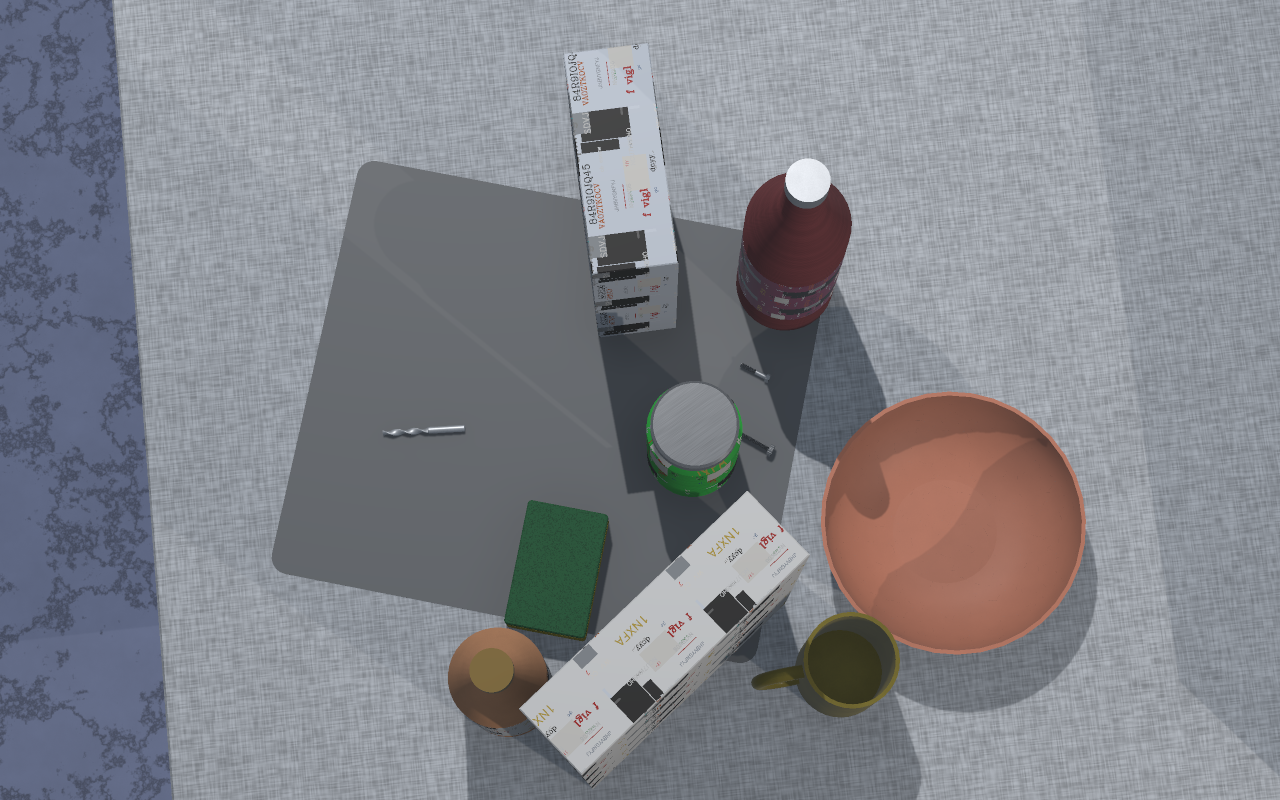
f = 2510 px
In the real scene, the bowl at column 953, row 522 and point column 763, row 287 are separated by 25 cm, point to point.
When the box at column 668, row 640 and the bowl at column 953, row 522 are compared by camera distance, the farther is the bowl.
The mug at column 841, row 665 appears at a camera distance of 190 cm.
